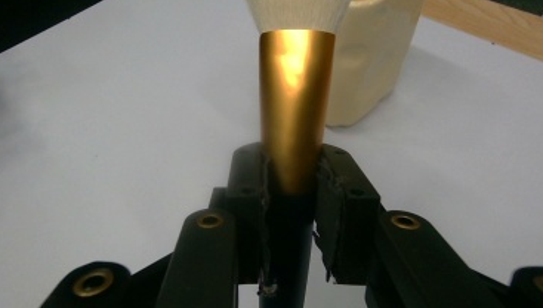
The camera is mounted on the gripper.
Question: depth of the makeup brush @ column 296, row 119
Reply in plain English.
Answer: The makeup brush @ column 296, row 119 sits 3.4 inches from the camera.

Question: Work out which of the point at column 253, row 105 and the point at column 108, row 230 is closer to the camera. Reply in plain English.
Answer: Between the point at column 253, row 105 and the point at column 108, row 230, the lens is nearest to the point at column 108, row 230.

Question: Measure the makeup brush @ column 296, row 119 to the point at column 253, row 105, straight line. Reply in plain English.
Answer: The actual distance between the makeup brush @ column 296, row 119 and the point at column 253, row 105 is close to 7.9 inches.

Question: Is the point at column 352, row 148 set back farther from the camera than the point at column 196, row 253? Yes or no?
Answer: Yes.

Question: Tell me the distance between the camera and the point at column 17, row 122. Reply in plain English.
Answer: The depth of the point at column 17, row 122 is 11.7 inches.

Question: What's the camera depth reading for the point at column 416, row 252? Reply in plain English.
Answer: The point at column 416, row 252 has a depth from the camera of 2.5 inches.

